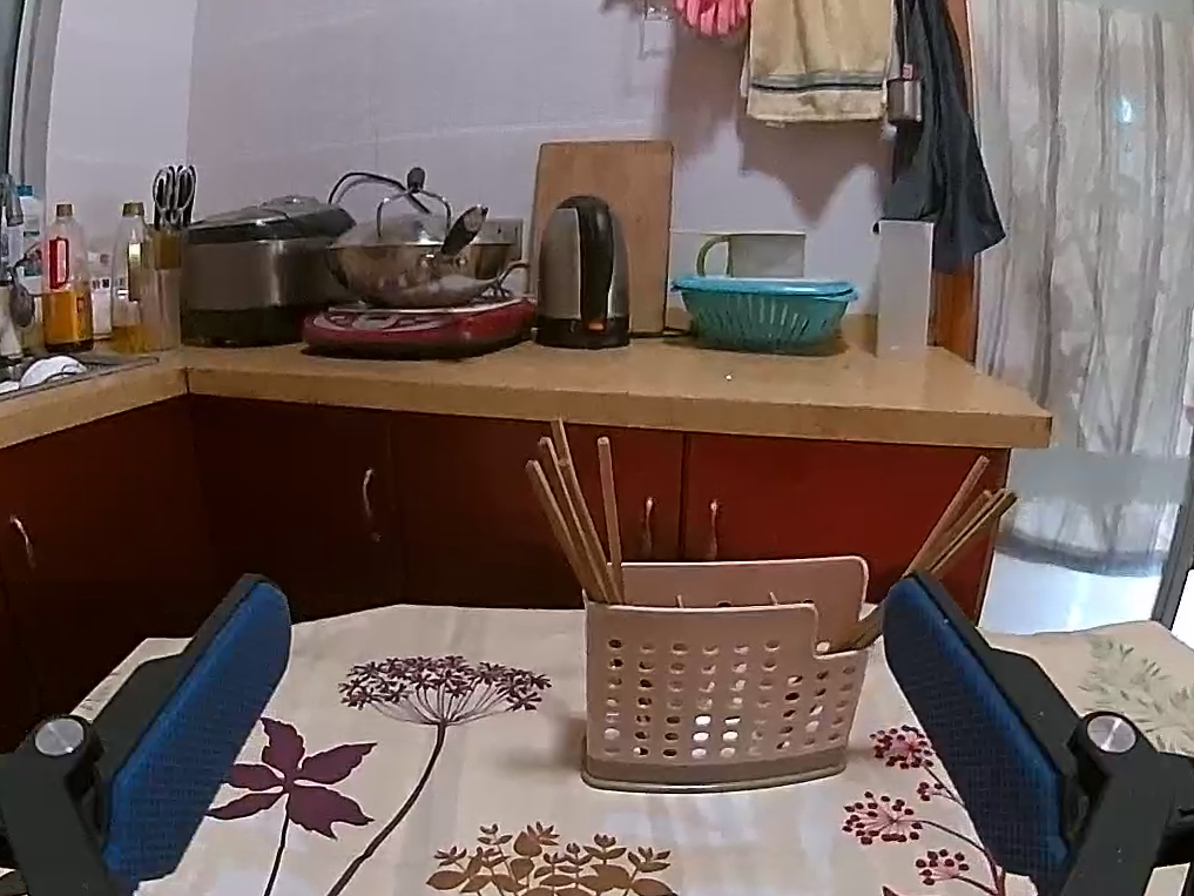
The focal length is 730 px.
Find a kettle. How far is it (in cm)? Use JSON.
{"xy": [585, 271], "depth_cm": 105.3}
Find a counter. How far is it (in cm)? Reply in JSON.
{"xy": [614, 386], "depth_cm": 80.3}
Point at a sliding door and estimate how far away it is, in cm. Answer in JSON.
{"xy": [1142, 281], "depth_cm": 123.6}
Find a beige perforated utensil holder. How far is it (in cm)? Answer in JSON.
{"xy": [716, 706], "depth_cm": 40.4}
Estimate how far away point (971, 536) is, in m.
0.367
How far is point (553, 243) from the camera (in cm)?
108.2
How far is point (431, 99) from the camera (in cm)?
135.6
